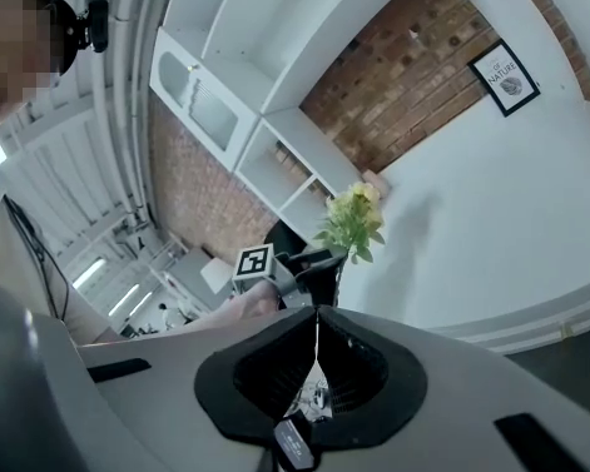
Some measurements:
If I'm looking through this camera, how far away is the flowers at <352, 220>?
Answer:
about 0.333m
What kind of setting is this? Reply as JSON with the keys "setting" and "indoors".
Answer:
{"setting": "room with brick and white walls", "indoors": true}
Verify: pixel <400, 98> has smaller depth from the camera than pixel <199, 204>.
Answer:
yes
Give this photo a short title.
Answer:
Yellow flowers beyond a gripper
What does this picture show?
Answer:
A tilted wide-angle view past a gripper's black jaws shows a hand near a second device with a square black-and-white marker, yellow flowers with green leaves, and white shelving.
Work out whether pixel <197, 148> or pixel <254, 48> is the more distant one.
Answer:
pixel <197, 148>
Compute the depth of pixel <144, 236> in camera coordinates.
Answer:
about 2.979m
